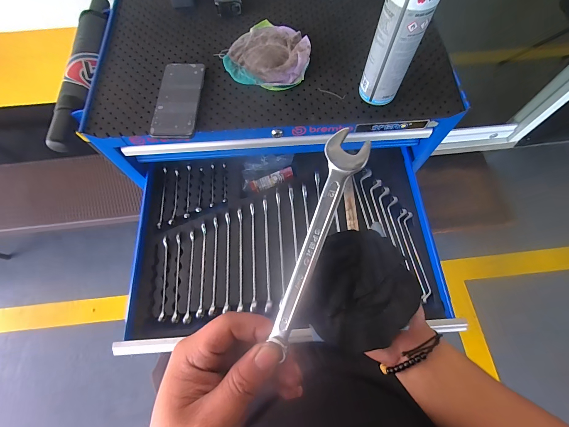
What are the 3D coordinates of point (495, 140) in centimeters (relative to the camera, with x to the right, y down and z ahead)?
(115.0, -40.0, 148.5)

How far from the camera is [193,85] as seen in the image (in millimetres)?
488

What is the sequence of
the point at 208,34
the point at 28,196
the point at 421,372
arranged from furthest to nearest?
1. the point at 28,196
2. the point at 208,34
3. the point at 421,372

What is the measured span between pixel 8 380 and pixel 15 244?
602 mm

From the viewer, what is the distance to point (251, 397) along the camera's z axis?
170 millimetres

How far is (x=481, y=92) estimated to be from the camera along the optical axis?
1782 mm

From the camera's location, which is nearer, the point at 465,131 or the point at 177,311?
the point at 177,311

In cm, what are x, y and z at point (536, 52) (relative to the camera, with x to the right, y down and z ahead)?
(133.1, -85.1, 143.6)

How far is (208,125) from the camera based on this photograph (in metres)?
0.473

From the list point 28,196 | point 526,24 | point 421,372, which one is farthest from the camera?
point 526,24

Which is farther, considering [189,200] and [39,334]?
[39,334]

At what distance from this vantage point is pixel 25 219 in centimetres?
119.9

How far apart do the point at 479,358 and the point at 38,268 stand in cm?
210.6

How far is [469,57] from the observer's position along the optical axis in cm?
174.8

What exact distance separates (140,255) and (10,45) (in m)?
1.321

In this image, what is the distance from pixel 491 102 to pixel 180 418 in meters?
2.260

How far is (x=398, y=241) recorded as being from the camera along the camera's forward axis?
0.554 m

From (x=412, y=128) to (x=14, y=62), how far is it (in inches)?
65.00

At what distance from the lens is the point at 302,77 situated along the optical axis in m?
0.498

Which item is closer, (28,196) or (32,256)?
(28,196)

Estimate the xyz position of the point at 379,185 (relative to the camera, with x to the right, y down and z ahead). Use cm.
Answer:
(20.8, -6.1, 59.7)

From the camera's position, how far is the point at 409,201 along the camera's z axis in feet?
1.925

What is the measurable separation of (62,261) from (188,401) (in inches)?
63.18
